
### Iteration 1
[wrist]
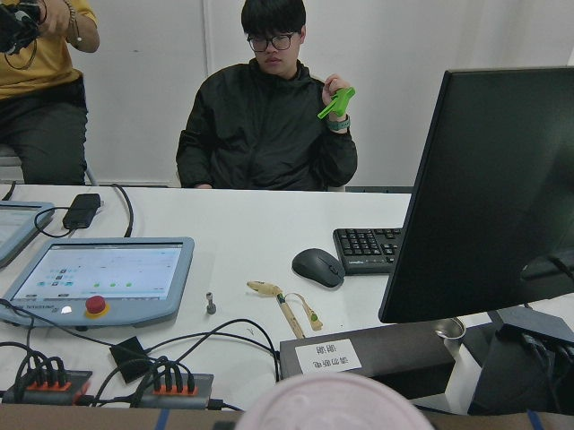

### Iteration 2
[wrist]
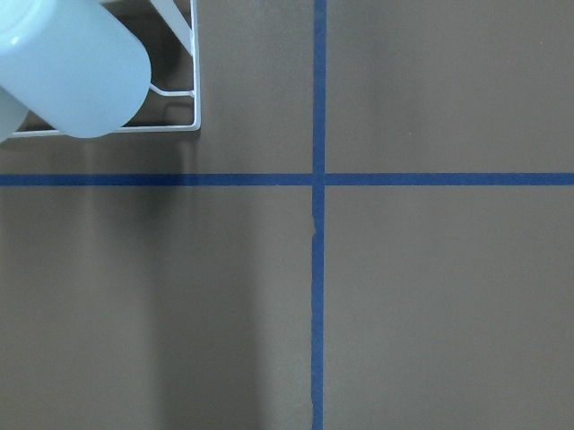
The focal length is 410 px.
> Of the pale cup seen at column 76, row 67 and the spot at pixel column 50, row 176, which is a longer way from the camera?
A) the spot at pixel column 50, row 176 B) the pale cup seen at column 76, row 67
A)
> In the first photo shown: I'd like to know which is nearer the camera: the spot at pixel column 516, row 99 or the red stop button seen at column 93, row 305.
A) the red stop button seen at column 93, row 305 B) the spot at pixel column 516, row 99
B)
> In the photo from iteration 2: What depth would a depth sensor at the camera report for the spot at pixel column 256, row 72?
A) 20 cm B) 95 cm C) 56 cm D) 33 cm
D)
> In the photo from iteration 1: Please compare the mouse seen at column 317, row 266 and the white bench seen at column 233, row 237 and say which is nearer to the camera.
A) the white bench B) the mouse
B)
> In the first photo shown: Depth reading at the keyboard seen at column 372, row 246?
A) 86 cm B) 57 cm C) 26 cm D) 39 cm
A)
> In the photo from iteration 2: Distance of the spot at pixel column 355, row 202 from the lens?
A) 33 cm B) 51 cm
A)
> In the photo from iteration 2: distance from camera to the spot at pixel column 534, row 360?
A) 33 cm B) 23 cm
A)
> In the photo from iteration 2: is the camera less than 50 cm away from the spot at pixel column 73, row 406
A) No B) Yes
B)
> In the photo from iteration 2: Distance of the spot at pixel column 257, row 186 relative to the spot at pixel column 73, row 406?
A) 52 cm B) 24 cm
B)
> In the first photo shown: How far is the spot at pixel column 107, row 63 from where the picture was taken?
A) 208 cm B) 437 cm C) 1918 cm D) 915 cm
A)
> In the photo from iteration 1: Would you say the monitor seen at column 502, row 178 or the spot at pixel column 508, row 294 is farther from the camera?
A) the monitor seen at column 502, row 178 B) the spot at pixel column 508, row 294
B)
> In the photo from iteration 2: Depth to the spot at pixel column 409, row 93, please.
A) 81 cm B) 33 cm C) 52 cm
B)
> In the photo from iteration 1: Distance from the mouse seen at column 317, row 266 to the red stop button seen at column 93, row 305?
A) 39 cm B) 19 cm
A)
